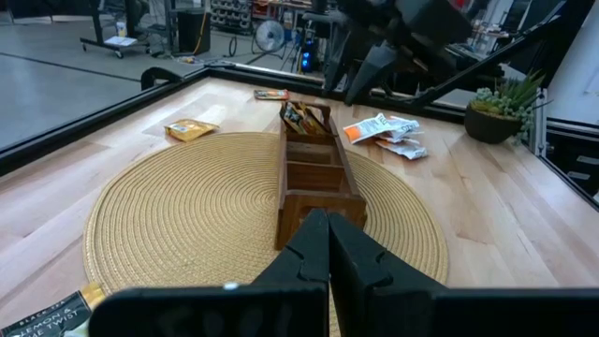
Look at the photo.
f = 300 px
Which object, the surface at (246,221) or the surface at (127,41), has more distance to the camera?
The surface at (127,41).
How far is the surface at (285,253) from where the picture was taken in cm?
7.2 cm.
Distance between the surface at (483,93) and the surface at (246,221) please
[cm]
57.8 cm.
